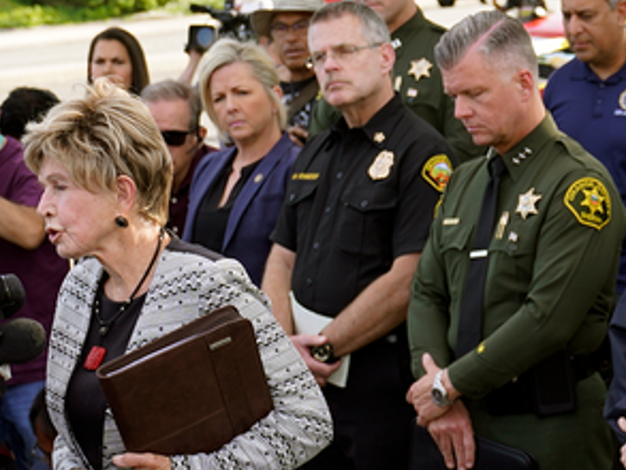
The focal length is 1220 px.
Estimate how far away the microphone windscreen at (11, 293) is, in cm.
305.3
